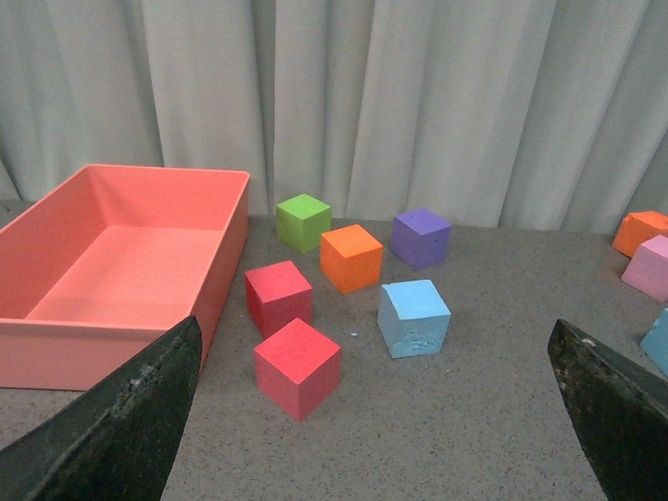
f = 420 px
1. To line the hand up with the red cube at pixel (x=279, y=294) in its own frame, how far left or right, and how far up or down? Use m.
The in-plane displacement from the gripper axis to the red cube at pixel (x=279, y=294) amounts to 0.068 m to the left and 0.195 m down.
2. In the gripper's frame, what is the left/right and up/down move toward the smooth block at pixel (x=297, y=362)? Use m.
It's 0.042 m to the left and 0.204 m down.
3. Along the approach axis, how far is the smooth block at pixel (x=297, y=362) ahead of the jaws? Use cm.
19.9 cm along the approach axis.
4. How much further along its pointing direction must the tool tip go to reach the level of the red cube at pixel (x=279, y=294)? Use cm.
Estimated 29.2 cm.
